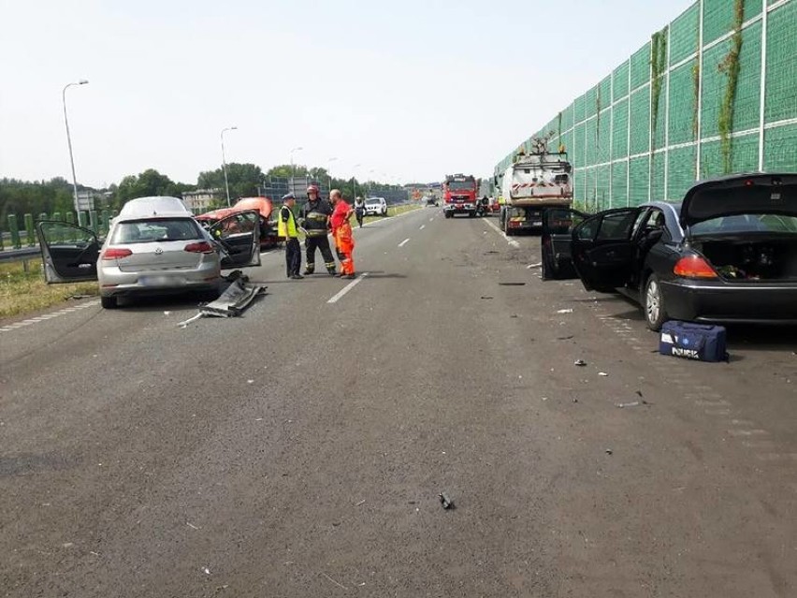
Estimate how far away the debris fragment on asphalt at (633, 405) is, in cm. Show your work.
Edges: (616, 406), (647, 402)
True size ≈ 24.6 cm
Size in pixels = √((647 - 616)² + (406 - 402)²) = 31 px
Focal length ≈ 770 px
Distance = focal length · true size / size in pixels = 770 · 24.6 / 31 = 611.0 cm
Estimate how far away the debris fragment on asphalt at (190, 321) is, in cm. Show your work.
Edges: (178, 326), (203, 314)
True size ≈ 40.3 cm
Size in pixels = √((203 - 178)² + (326 - 314)²) = 28 px
Distance = focal length · true size / size in pixels = 770 · 40.3 / 28 = 1108.2 cm
